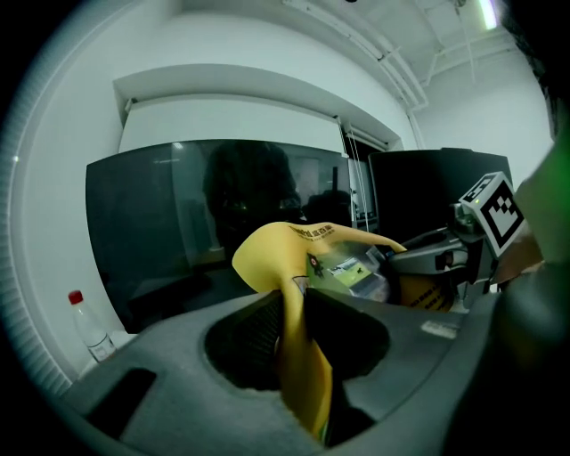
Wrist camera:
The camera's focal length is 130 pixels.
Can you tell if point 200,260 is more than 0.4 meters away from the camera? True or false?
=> False.
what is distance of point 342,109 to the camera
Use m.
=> 0.731 meters.
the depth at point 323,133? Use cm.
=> 74.3 centimeters.
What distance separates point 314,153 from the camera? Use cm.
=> 29.4 centimeters.
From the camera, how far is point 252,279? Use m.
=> 0.127 meters.
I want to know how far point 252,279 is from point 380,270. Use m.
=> 0.159 meters.
